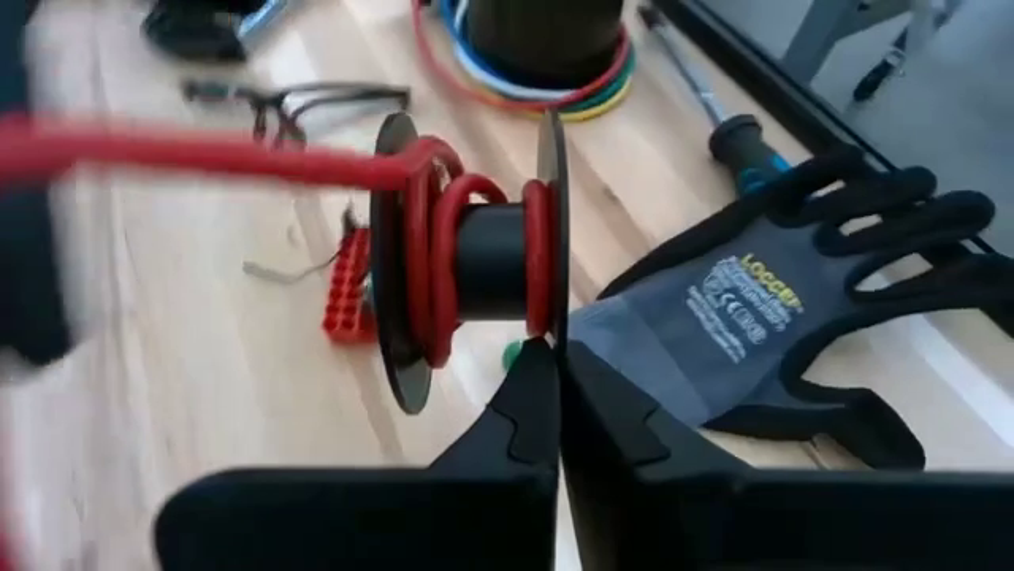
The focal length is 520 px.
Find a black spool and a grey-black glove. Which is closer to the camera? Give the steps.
Black spool: at (474, 260), depth ≈ 10.8 cm
Grey-black glove: at (761, 302), depth ≈ 24.2 cm
Compare the depths: 10.8 < 24.2
Closer: black spool
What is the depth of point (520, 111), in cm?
34.3
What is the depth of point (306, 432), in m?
0.23
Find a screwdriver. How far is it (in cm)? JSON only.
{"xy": [745, 143], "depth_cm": 29.8}
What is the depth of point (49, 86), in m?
0.34
